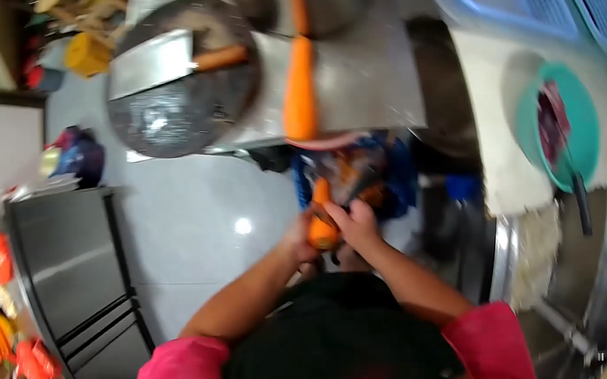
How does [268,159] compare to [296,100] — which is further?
[268,159]

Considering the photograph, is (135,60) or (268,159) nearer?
(135,60)

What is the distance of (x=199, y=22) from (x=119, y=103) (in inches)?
9.19

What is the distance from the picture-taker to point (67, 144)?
106.7cm

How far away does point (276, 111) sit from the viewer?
0.481 m

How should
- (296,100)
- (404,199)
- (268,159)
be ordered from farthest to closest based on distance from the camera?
(268,159) → (404,199) → (296,100)

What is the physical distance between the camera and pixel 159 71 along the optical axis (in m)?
0.426

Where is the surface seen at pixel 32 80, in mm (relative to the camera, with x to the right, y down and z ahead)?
(-1739, -789, 986)

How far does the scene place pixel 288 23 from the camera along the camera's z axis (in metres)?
0.426

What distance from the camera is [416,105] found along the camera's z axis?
44.7cm

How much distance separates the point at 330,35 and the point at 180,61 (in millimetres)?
285

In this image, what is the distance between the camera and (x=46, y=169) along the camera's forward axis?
1028 mm

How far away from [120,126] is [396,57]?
55.9 centimetres

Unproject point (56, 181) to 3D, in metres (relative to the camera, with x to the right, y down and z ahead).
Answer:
(-1.128, -0.066, 0.859)

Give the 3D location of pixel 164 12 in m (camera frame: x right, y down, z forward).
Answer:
(-0.282, -0.390, 0.431)

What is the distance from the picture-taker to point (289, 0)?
36.4 cm

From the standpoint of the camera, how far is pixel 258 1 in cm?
36.7

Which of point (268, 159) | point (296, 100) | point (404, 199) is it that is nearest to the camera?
point (296, 100)

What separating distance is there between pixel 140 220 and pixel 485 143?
154.3 cm

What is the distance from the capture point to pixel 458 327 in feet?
0.891

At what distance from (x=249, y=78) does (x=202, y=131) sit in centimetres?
12.6

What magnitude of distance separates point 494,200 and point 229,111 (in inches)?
19.16

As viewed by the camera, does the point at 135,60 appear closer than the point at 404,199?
Yes
